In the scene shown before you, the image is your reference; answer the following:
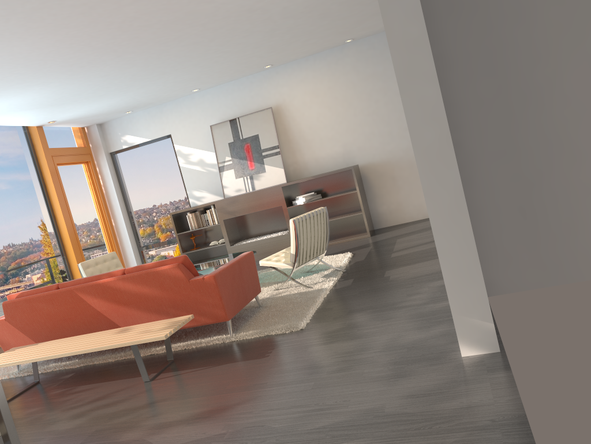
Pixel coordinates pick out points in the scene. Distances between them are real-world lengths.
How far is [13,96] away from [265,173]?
3946mm

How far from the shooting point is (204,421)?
10.2 feet

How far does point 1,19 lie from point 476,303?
4.29 meters

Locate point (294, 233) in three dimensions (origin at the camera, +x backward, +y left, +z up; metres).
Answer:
(-5.58, 0.01, -0.17)

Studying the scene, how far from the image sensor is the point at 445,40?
12.4 ft

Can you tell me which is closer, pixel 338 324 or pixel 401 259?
pixel 338 324

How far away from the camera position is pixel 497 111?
3.77 m

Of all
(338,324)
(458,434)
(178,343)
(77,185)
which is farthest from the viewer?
(77,185)

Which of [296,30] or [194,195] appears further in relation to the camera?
[194,195]

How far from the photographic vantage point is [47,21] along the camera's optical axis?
4.52 meters

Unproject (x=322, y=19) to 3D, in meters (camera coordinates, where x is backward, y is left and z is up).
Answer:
(-6.73, -0.35, 2.59)

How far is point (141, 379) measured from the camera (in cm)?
417

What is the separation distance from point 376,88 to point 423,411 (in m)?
6.74

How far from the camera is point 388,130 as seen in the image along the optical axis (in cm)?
856

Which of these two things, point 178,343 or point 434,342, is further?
point 178,343

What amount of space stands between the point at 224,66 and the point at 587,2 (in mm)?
5409

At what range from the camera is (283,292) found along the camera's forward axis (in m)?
5.73

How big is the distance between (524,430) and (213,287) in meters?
2.84

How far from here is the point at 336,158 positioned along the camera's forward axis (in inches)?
349

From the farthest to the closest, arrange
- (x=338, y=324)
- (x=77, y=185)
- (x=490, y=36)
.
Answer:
1. (x=77, y=185)
2. (x=338, y=324)
3. (x=490, y=36)

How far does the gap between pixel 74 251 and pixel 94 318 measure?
14.6ft

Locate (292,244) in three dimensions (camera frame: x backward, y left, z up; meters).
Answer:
(-5.63, 0.03, -0.30)

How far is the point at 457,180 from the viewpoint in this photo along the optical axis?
292 cm
